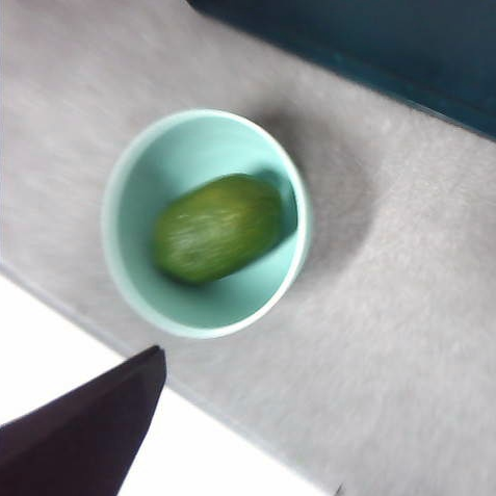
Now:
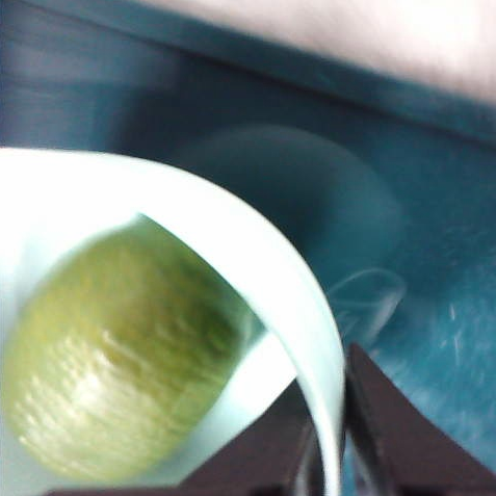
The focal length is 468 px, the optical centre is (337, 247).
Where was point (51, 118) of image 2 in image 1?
out of view
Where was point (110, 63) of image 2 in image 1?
out of view
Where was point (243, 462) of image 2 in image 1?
on the gripper
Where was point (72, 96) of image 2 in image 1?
out of view
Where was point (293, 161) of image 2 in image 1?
out of view
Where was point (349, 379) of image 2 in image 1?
on the gripper
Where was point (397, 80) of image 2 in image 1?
out of view
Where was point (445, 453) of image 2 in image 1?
on the gripper
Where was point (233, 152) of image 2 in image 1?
out of view
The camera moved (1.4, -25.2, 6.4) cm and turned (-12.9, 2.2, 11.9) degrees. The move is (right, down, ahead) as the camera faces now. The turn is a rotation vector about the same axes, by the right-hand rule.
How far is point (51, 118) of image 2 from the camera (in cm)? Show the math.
Same point in image 1: out of view, so can't triangulate
Depth: about 16.1 cm
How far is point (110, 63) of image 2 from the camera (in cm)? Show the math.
Same point in image 1: out of view, so can't triangulate
Depth: about 15.3 cm
